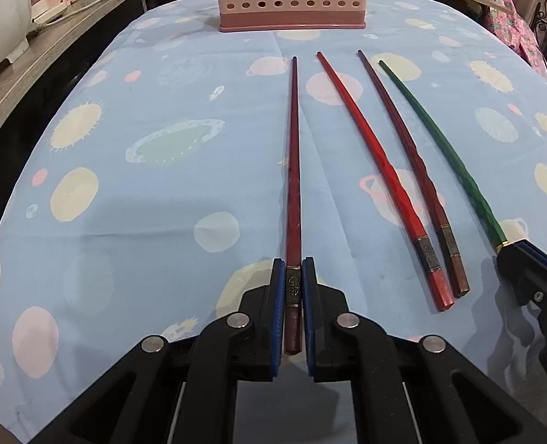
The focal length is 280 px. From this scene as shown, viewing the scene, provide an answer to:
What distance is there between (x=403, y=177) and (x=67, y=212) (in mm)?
224

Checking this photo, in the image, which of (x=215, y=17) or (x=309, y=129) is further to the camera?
(x=215, y=17)

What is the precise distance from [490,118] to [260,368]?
0.26 metres

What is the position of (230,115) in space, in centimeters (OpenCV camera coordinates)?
(-3.2, -7.7, 19.1)

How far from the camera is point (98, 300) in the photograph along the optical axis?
12.7 centimetres

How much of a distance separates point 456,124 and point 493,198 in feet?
0.24

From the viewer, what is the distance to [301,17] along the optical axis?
0.26m

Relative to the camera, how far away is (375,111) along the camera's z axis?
0.607ft

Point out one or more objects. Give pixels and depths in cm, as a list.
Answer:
- dark red chopstick [293,171]: 16.0 cm
- worktop [120,217]: 15.3 cm

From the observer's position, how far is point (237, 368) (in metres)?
0.07

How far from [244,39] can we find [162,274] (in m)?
0.26

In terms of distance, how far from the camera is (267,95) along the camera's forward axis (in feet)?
0.66

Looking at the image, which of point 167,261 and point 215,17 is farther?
point 215,17

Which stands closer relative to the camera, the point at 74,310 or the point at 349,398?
the point at 349,398

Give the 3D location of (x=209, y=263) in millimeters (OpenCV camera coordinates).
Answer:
(-32, 21, 136)

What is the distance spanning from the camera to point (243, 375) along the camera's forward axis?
69mm

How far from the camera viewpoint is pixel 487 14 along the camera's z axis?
541 millimetres

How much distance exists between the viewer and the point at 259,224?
0.15 meters
